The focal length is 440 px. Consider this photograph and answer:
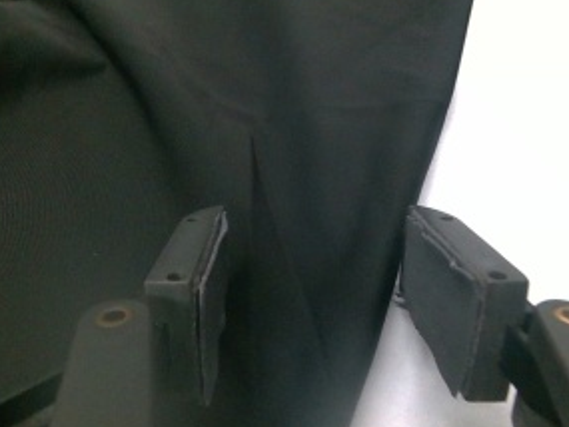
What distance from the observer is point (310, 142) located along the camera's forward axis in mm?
146

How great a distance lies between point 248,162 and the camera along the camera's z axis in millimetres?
147

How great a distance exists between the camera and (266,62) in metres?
0.164

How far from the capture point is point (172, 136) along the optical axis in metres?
0.159

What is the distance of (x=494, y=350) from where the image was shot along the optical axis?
0.074m

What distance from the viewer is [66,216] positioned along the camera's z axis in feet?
0.500

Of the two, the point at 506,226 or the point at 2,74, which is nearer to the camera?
the point at 506,226

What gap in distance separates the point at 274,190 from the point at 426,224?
6.0 centimetres

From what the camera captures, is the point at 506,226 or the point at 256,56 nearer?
the point at 506,226

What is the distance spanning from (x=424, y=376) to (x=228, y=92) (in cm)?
11.7

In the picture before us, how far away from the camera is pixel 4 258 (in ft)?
0.485

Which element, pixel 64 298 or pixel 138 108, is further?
pixel 138 108

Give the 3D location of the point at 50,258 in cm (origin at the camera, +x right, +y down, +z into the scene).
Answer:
(-7.8, 1.5, 14.4)

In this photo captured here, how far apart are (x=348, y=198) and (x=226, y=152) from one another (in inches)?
1.79

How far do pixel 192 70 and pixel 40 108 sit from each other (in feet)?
0.215

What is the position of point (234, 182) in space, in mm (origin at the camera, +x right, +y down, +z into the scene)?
(-17, -10, 144)

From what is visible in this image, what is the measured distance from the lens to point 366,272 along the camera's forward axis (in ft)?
0.390

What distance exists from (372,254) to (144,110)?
104 millimetres

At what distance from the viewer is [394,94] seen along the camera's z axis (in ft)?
0.500

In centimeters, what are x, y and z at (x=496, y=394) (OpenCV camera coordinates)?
(3.7, 3.2, 7.7)

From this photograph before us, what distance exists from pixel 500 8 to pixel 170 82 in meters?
0.131
